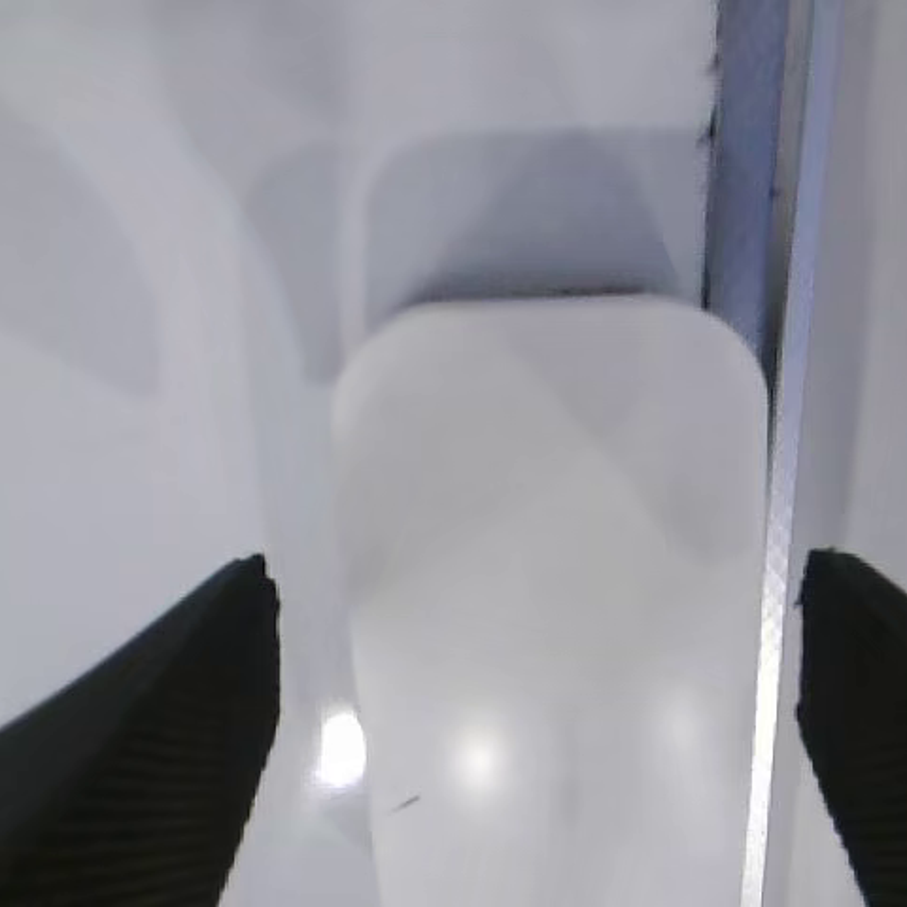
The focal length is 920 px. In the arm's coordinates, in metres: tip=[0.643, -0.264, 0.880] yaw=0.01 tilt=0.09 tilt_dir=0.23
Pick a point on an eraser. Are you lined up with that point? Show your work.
Eraser: pixel (552, 605)
Where the gripper would land: (529, 563)
Error right in the image: about 0.003 m
Error up in the image: about -0.007 m
Image right, in the arm's axes = (cos(yaw), sin(yaw)) = (cos(0.01), sin(0.01)) = (1.000, 0.010)
Image up, in the arm's axes = (-sin(yaw), cos(yaw)) = (-0.010, 1.000)
Move = error right * image right + error up * image up = 0.003 * (1.000, 0.010) + (-0.007) * (-0.010, 1.000) = (0.003, -0.007) m
Goal = tip + move = (0.643, -0.264) + (0.003, -0.007) = (0.646, -0.271) m
Length of the move = sqrt(0.003^2 + (-0.007)^2) = 0.008 m
Lined up (within 0.02 m)? 0.008 < 0.02, so yes
